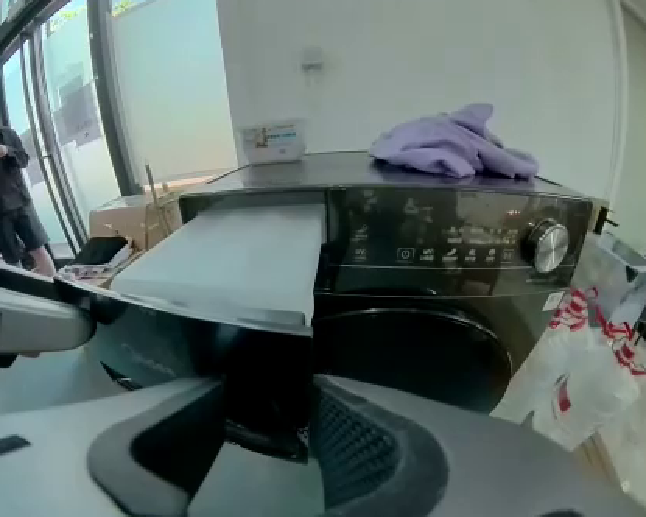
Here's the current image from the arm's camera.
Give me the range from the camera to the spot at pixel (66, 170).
114.3cm
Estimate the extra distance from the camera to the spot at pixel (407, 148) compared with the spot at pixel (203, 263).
13.4cm
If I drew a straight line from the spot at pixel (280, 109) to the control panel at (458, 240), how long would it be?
92.8cm
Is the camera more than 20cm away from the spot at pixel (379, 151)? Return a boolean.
true
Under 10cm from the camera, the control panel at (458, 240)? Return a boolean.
false
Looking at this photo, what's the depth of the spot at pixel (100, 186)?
124.8cm
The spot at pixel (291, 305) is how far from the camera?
13.6cm
